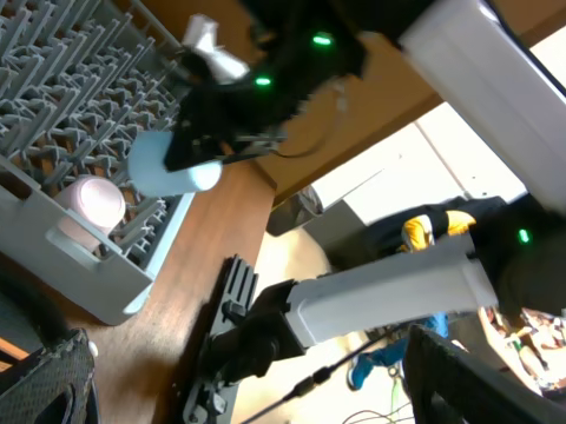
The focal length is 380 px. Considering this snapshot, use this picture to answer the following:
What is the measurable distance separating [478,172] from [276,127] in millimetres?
2489

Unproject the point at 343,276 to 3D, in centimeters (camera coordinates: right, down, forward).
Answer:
(6.4, 6.9, 41.9)

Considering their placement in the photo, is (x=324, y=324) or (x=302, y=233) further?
(x=302, y=233)

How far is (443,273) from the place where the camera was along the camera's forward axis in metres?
0.35

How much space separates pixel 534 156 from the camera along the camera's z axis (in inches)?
11.81

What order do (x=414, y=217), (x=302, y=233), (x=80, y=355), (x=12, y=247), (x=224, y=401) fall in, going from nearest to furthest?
1. (x=80, y=355)
2. (x=12, y=247)
3. (x=224, y=401)
4. (x=414, y=217)
5. (x=302, y=233)

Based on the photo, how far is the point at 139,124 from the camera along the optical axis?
0.64 meters

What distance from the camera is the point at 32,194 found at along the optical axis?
0.33 meters

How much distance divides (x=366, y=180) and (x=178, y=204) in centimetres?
225.5

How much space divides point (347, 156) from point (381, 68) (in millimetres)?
205

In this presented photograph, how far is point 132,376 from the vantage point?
419mm

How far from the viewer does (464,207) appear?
2.50 m

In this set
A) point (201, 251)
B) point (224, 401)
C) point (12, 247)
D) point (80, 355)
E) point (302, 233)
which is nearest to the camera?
point (80, 355)

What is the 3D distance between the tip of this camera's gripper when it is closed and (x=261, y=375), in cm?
39.3

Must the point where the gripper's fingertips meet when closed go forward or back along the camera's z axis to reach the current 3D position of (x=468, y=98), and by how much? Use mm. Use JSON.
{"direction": "forward", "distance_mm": 202}

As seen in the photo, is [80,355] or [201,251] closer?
[80,355]

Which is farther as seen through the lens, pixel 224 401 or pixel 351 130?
pixel 351 130

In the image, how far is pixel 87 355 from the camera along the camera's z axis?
0.09m

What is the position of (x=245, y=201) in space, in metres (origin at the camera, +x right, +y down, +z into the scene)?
(-0.081, -0.021, 0.814)

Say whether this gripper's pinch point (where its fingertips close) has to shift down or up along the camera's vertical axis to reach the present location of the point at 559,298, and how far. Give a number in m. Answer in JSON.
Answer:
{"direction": "down", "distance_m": 0.035}

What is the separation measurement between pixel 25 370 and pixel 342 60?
304mm

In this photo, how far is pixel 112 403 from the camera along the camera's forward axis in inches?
15.21

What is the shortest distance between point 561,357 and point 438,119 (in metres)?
2.02

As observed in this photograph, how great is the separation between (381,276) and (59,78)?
51.7 centimetres

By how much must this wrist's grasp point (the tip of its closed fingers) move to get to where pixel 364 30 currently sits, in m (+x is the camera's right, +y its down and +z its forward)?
(0.069, -0.169, 0.194)

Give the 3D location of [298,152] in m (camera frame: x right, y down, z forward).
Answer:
(0.035, -0.138, 0.899)

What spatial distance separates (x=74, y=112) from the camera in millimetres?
528
